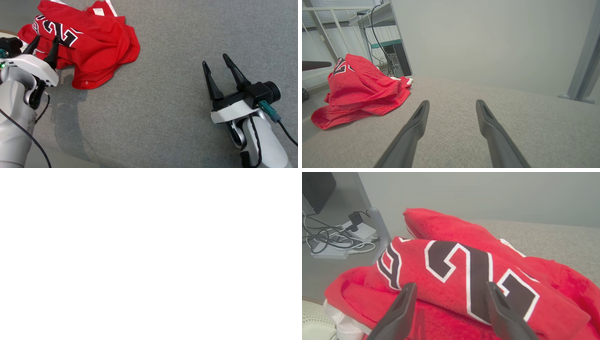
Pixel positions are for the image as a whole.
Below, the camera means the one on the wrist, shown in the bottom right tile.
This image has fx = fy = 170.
Between the surface at (562, 216) and the surface at (545, 294), the one closer to the camera is the surface at (545, 294).
The camera is separated from the surface at (447, 249) by 11.7 cm.
Of the surface at (527, 217) and the surface at (455, 272), the camera is farther from the surface at (527, 217).
For the surface at (352, 200) versus the surface at (456, 208), the deeper object is the surface at (352, 200).
